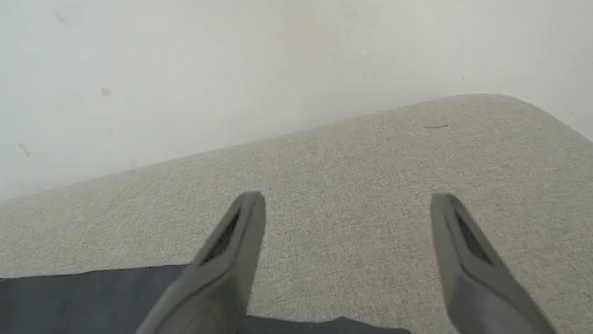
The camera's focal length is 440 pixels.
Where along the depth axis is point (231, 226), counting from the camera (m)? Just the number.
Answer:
0.102
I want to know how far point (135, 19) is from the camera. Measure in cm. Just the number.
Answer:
49.4
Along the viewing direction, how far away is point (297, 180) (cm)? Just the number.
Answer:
35.2
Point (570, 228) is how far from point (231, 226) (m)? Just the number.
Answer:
0.244
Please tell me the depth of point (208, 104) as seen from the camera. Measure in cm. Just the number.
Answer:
55.6
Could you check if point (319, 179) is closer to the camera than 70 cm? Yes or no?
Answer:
Yes
